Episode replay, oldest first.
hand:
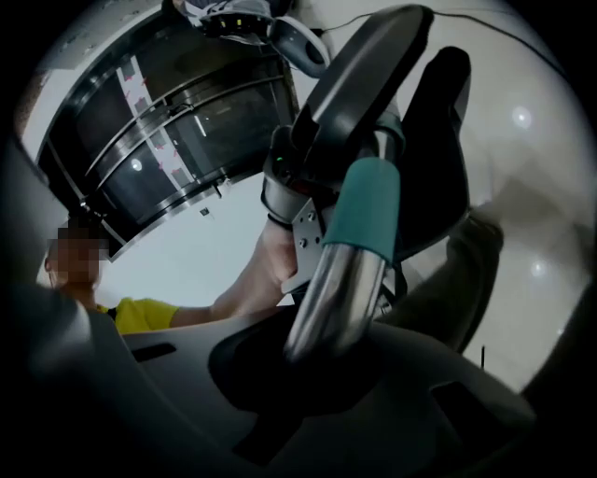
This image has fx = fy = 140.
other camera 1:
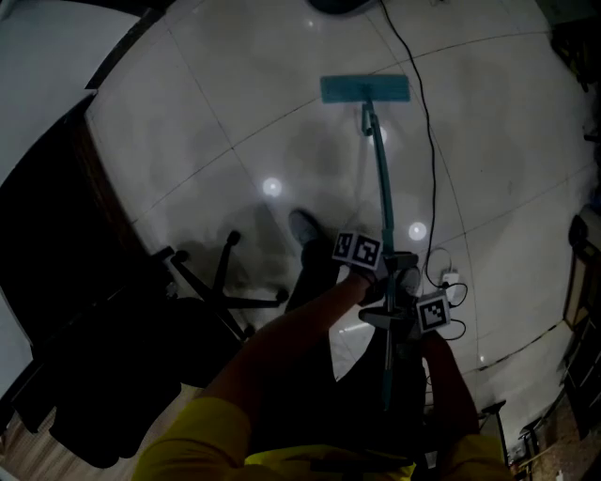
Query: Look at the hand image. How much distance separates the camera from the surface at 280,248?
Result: 6 inches
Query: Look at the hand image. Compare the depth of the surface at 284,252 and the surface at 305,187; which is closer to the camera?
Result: The surface at 305,187
